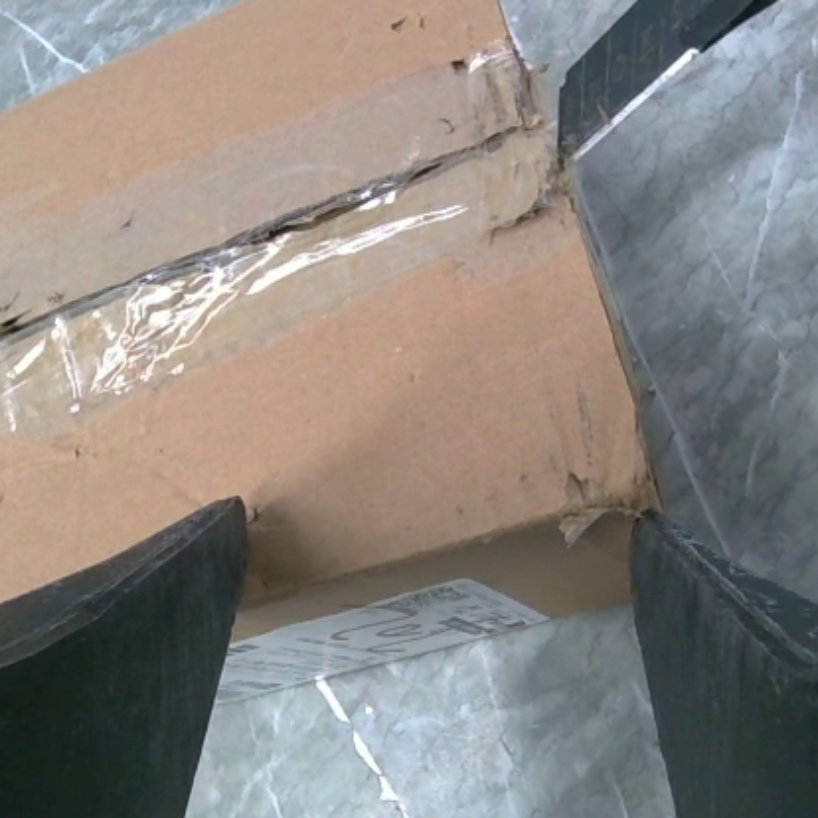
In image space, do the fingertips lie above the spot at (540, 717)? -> Yes
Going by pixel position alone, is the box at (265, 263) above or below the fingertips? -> Above
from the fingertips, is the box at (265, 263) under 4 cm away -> No
